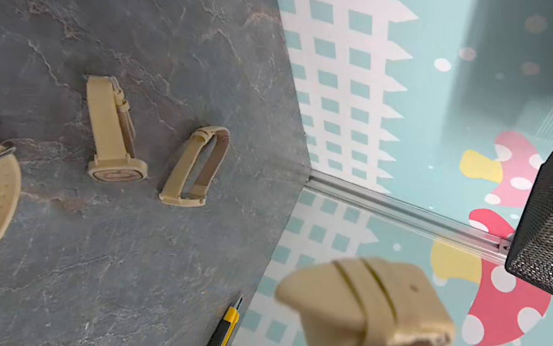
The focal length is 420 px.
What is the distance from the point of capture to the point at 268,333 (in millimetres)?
790

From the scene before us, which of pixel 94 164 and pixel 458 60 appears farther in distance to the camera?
pixel 458 60

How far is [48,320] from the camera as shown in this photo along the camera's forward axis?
338 mm

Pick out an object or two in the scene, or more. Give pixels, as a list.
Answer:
- tan watch [365, 304]

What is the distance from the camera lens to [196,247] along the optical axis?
49.7cm

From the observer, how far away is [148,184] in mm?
386

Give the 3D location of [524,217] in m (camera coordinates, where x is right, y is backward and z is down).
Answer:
(0.284, -0.438, 0.048)

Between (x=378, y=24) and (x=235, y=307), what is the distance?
0.422 meters

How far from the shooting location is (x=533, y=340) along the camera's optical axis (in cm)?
68.2

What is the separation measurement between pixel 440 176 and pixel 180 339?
0.446m

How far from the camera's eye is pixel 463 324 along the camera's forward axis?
2.365 feet

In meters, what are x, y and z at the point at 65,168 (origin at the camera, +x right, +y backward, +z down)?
(-0.129, -0.306, -0.004)

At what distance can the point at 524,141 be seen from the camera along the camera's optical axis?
516 millimetres

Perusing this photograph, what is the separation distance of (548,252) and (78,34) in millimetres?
417

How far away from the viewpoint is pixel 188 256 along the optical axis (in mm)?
490

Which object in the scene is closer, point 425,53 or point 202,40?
point 202,40

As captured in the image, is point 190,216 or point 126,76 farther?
point 190,216

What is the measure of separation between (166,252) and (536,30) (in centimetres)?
42.6
